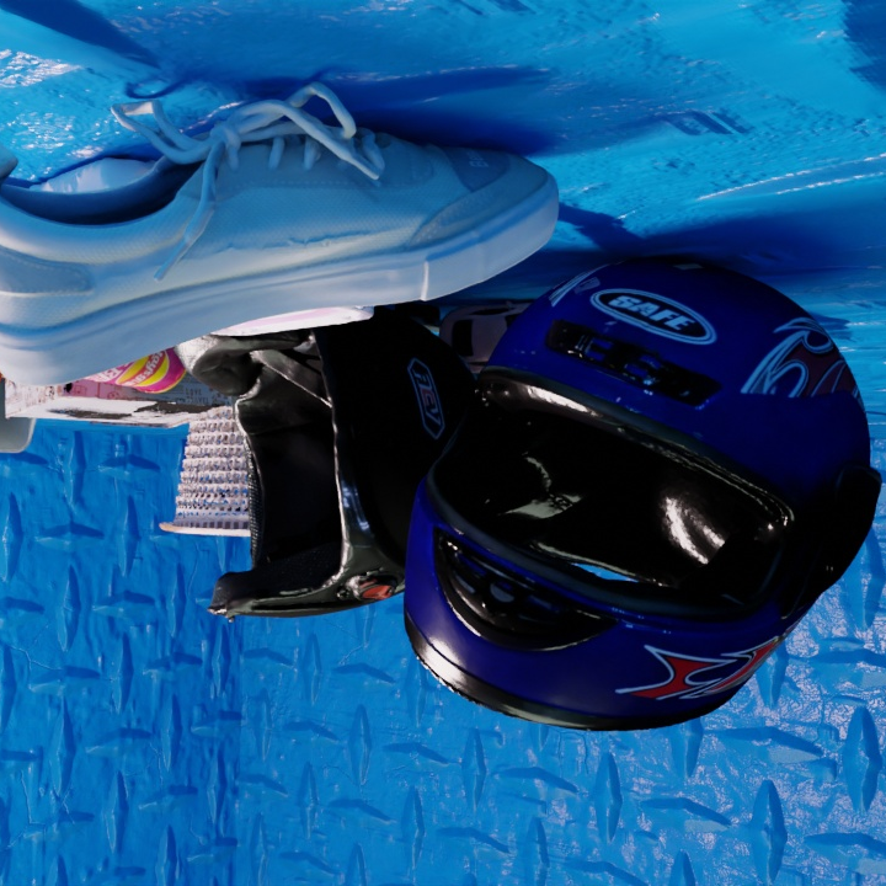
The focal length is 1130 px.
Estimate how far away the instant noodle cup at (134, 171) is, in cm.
57.5
